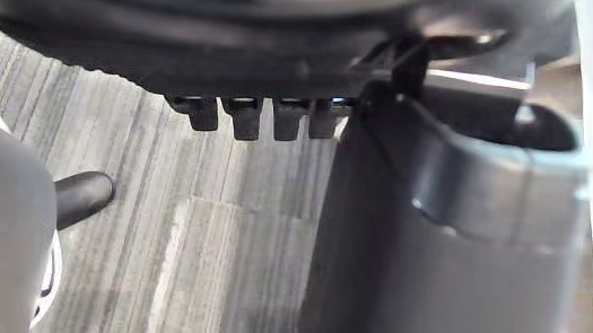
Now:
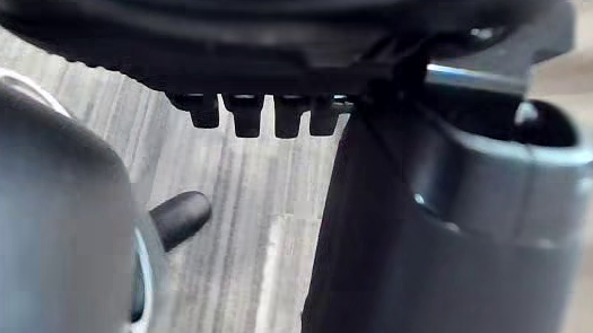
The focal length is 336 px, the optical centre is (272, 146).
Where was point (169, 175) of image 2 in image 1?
[69, 150]
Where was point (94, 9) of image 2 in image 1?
on the gripper
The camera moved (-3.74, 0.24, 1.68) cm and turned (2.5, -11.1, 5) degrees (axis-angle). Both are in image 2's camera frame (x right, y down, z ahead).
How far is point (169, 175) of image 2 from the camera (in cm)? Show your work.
In image 1: (69, 150)
Lens distortion: small
Without the rotation = (69, 150) rotated by (-2.5, 11.1, -5) degrees = (151, 177)
Shift in x = 151 - 169 = -18 px
Pixels from centre = 151 - 272 = -121 px
Depth = (focal length × move right - pixels from centre × move ahead) / shift = (336 × (-3.74) - (-121) × 1.68) / (-18) = (-1256.64 - (-203.28)) / (-18) = -1053.36 / (-18) = 58.5 cm
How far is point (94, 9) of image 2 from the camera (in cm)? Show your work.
In image 1: it moves with the camera, so can't triangulate
Estimated depth ≈ 4.8 cm
